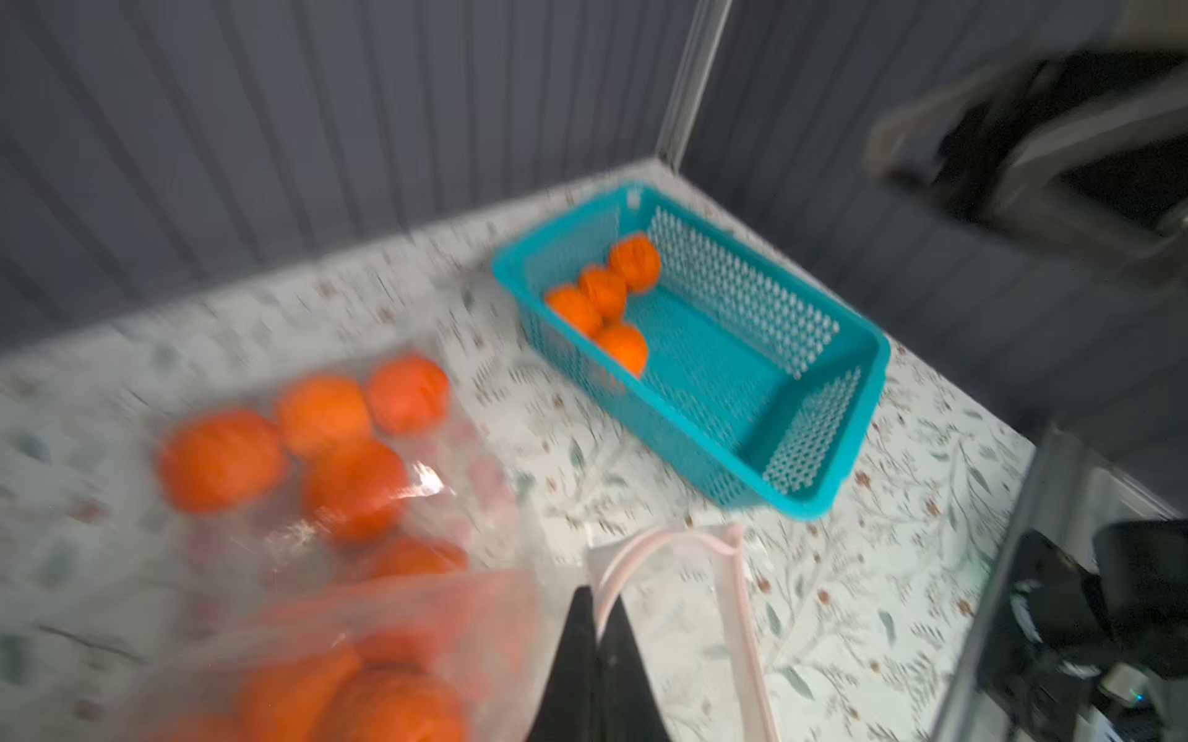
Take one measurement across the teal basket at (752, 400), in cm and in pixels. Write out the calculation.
True size ≈ 36.0 cm
Edges: (517, 240), (857, 453)
Size in the image = √((857 − 517)² + (453 − 240)²) = 401 px
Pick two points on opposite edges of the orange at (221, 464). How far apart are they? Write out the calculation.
True size ≈ 6.6 cm
Edges: (204, 417), (237, 504)
Size in the image = √((237 − 204)² + (504 − 417)²) = 93 px
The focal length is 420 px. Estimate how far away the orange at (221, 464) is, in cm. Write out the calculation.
Depth = focal length × true size ÷ size in the image = 420 × 6.6 ÷ 93 = 29.8 cm
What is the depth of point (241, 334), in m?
0.42
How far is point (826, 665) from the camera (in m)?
0.34
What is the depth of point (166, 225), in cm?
41.1
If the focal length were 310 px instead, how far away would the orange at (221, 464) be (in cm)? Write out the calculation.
Depth = focal length × true size ÷ size in the image = 310 × 6.6 ÷ 93 = 22.0 cm
